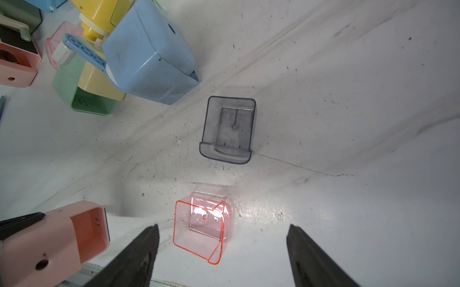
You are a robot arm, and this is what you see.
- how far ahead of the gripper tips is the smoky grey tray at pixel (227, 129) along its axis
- 0.12 m
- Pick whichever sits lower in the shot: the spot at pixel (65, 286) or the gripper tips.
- the spot at pixel (65, 286)
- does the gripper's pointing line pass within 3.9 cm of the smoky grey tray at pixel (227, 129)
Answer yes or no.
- yes
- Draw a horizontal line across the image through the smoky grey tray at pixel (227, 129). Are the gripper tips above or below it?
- below
